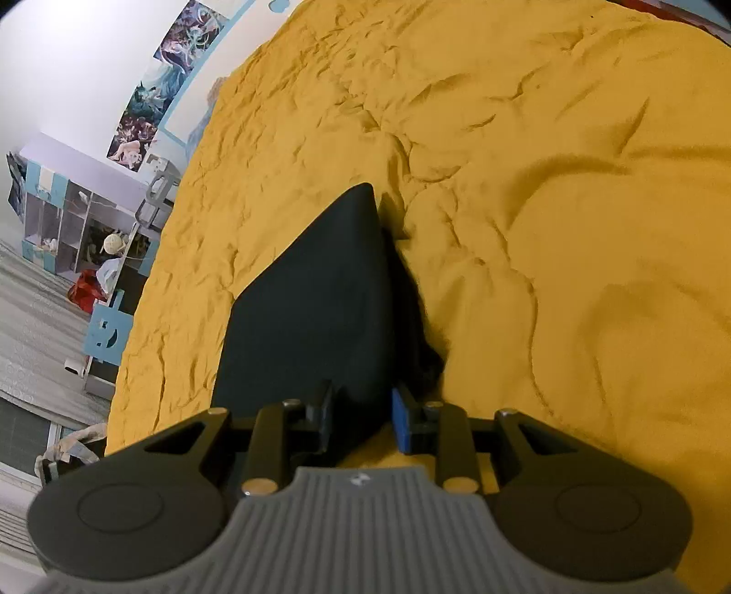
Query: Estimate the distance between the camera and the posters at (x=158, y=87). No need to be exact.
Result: Somewhere near 1431 mm.
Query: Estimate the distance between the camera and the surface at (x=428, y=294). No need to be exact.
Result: Somewhere near 189 mm.
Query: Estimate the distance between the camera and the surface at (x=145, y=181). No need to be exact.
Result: Somewhere near 1955 mm.
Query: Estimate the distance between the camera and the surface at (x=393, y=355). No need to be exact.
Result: Somewhere near 149 mm.
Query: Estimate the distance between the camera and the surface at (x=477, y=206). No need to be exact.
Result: Somewhere near 195 mm.
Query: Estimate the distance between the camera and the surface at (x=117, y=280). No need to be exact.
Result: Somewhere near 2000 mm.
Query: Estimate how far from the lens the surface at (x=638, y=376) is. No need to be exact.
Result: Approximately 94 mm.
